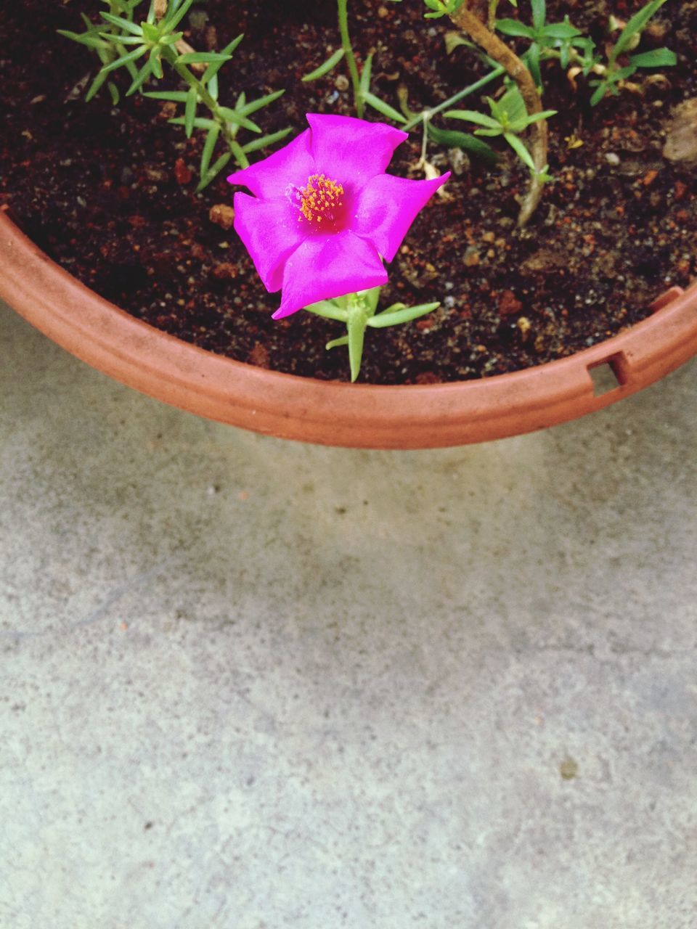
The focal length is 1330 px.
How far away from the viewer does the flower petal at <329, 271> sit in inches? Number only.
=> 10.4
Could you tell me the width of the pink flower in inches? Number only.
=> 1.6
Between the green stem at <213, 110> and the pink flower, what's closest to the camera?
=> pink flower
